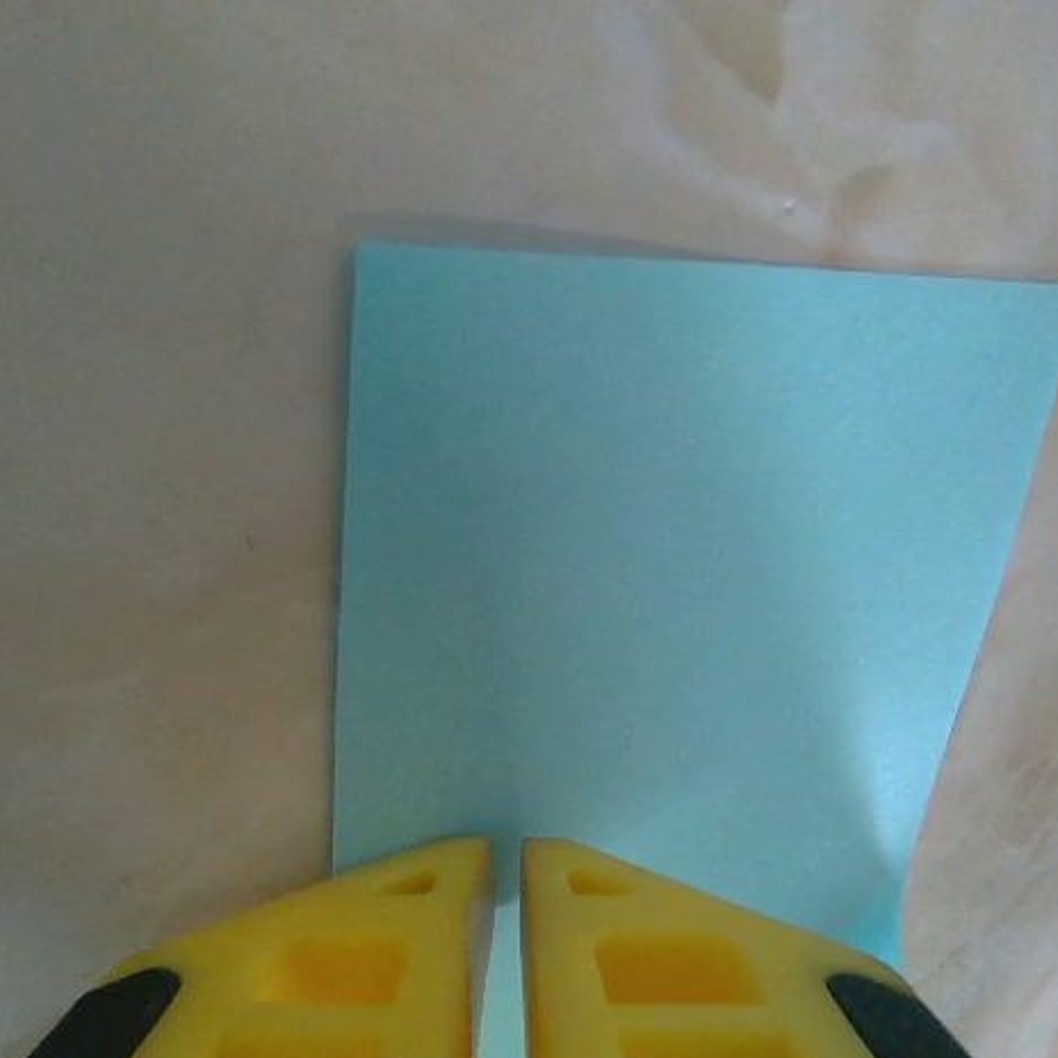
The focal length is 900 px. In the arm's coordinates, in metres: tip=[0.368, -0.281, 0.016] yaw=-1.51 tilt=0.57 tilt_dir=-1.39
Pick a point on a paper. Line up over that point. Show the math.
Paper: at (692, 568)
Where the gripper would land: (496, 874)
Offset right in the image ≈ 0.022 m
Offset up in the image ≈ 0.031 m
Image right, in the arm's axes = (cos(yaw), sin(yaw)) = (cos(-1.51), sin(-1.51)) = (0.061, -0.998)
Image up, in the arm's axes = (-sin(yaw), cos(yaw)) = (0.998, 0.061)
Move = offset right × image right + offset up × image up = 0.022 × (0.061, -0.998) + 0.031 × (0.998, 0.061) = (0.032, -0.020) m
Target = tip + move = (0.368, -0.281) + (0.032, -0.020) = (0.400, -0.301) m
Distance to move = √(0.032² + (-0.020)²) = 0.038 m
Lined up before the move (within 0.02 m)? 0.038 ≥ 0.02, so no
